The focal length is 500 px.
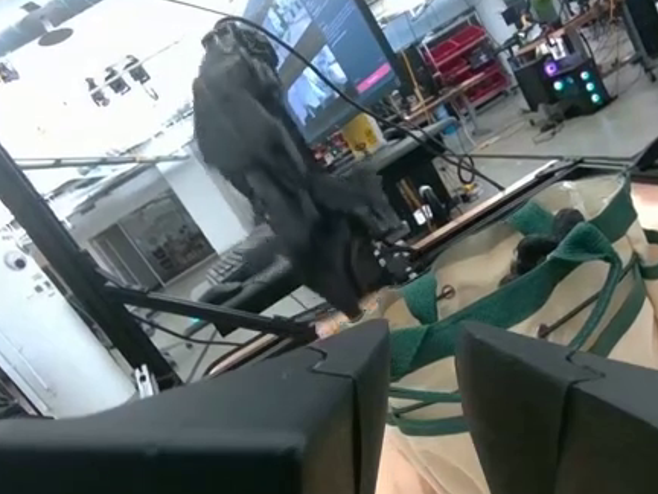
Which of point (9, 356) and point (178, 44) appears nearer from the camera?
point (9, 356)

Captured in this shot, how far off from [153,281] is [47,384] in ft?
4.230

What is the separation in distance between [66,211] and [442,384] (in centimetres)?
511.4

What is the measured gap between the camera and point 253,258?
1.218 m

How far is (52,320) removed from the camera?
4.171 m

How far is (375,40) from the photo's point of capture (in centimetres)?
96.9

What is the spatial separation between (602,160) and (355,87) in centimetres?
56.0

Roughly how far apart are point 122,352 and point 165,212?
171.74 inches

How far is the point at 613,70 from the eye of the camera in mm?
4306

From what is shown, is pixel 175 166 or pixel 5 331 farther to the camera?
pixel 175 166

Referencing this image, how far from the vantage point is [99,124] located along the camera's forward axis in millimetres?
4636

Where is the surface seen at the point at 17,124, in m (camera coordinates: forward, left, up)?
(4.446, 2.610, 1.033)

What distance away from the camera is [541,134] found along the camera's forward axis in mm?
4555

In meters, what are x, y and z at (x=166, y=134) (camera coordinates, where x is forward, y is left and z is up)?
(4.800, 1.495, 1.044)

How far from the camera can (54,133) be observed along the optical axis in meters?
4.554

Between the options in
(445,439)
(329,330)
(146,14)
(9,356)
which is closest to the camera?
(445,439)

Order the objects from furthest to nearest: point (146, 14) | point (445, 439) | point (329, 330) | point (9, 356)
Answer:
1. point (146, 14)
2. point (9, 356)
3. point (329, 330)
4. point (445, 439)

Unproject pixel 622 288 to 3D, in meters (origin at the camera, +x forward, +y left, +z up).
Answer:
(0.234, -0.148, -0.021)

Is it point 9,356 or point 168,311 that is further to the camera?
point 9,356

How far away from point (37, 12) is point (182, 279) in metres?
2.459

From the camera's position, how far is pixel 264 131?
422mm

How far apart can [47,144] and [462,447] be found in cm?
509.3

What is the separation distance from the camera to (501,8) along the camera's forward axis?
4.532m
